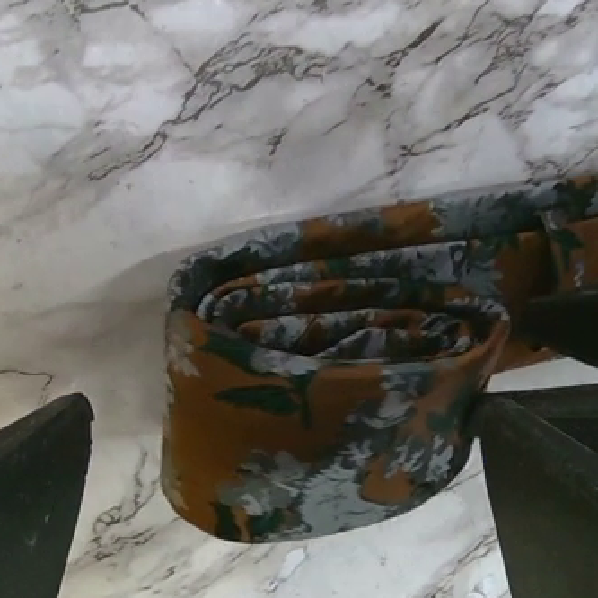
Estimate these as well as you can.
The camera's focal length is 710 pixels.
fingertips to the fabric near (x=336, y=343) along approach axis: 3.4 cm
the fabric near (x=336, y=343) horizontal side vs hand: right
